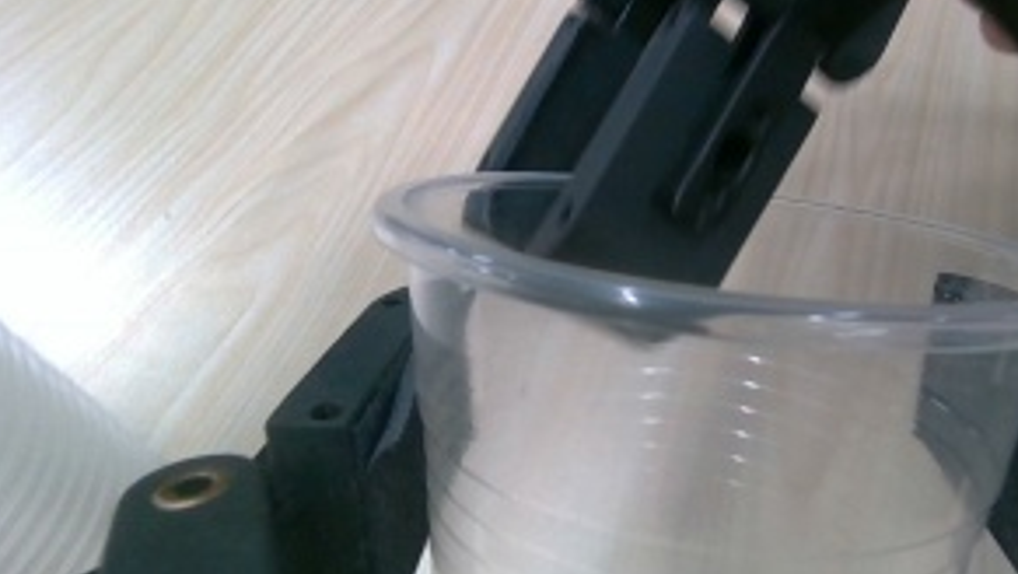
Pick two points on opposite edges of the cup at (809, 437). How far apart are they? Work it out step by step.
Actual span ≈ 5.5 cm
Endpoints: (428, 437), (1016, 437)
Span in pixels = 1016 - 428 = 588 px
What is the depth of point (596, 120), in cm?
12.7
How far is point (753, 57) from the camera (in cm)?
9.2
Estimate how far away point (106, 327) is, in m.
0.217
